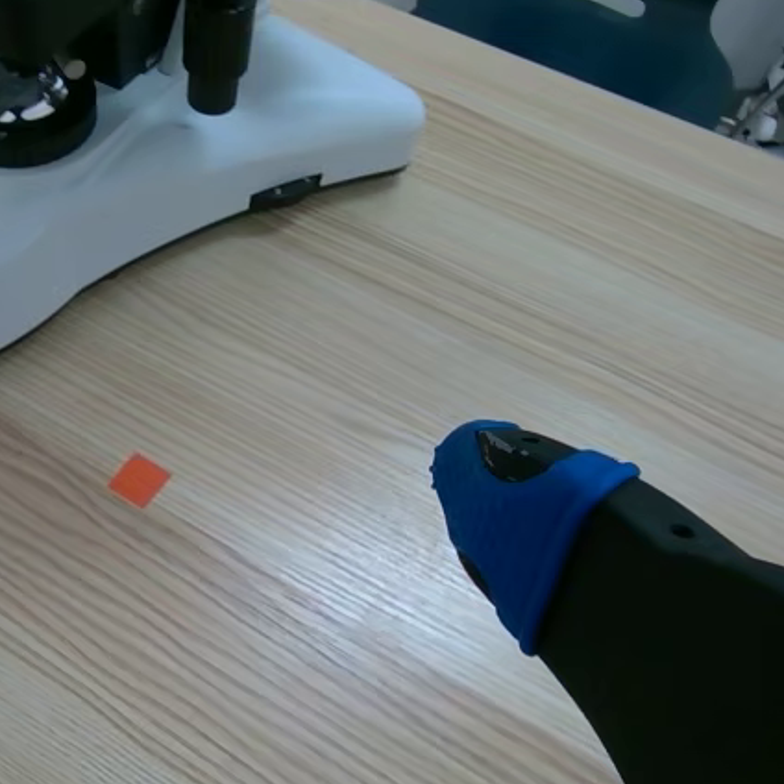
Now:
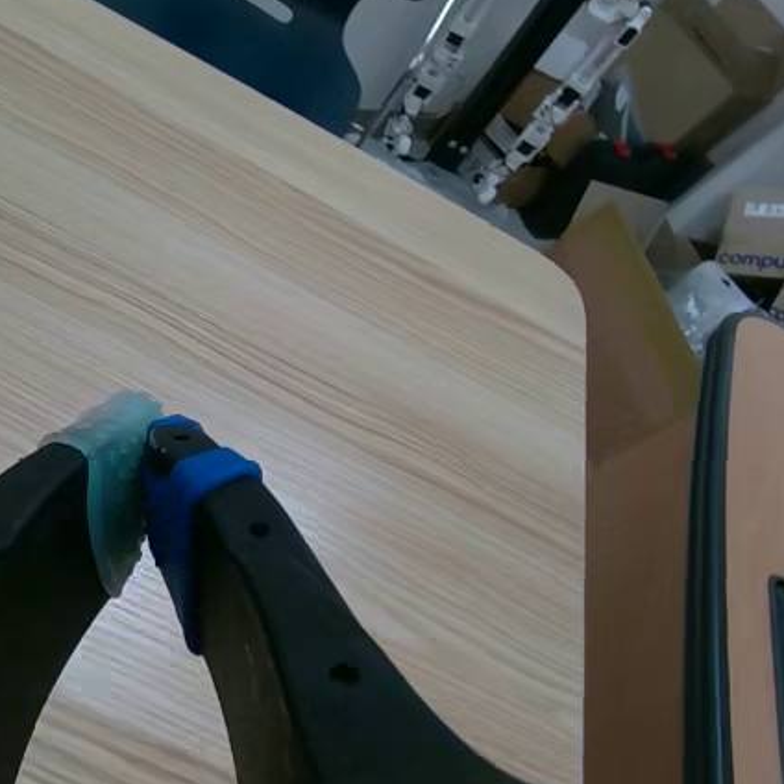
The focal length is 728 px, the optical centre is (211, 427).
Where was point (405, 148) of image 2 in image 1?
[770, 132]
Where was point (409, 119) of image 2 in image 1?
[773, 97]
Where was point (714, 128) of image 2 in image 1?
out of view
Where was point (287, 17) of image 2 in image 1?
[639, 11]
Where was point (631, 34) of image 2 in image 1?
out of view
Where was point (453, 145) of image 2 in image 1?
out of view
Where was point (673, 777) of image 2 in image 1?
out of view
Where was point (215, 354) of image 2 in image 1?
[694, 420]
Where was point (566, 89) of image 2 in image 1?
out of view
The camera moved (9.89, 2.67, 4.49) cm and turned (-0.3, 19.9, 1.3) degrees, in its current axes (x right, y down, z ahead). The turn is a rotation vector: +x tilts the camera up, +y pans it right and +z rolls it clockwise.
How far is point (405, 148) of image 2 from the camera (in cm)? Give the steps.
Same point in image 1: (770, 132)
Lens distortion: too large to triangulate
Depth ≈ 169.4 cm
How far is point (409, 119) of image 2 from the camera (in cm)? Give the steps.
Same point in image 1: (773, 97)
Lens distortion: too large to triangulate
Depth ≈ 166.5 cm
